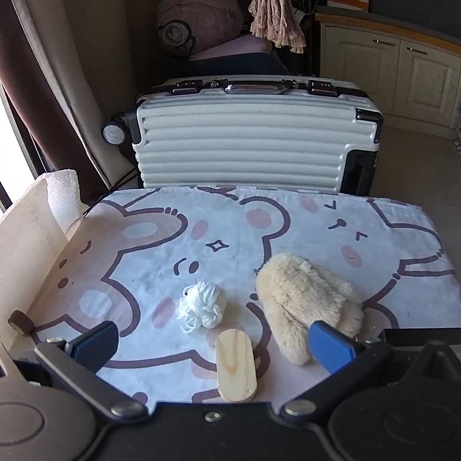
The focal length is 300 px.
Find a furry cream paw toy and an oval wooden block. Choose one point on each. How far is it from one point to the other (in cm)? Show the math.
Furry cream paw toy: at (299, 293), depth ~ 33.5 cm
Oval wooden block: at (235, 357), depth ~ 33.6 cm
Difference in the image plane ~ 10.8 cm
Depth difference = 33.6 - 33.5 = 0.1 cm
Total distance = sqrt(difference in the image plane**2 + depth difference**2) = sqrt(10.8**2 + 0.1**2) = 10.8 cm
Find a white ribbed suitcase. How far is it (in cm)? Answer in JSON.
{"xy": [281, 131], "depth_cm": 49.5}
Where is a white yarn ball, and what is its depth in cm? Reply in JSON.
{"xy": [202, 303], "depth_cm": 36.6}
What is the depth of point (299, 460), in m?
0.042
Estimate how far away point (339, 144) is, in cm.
48.9
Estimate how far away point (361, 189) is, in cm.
55.6
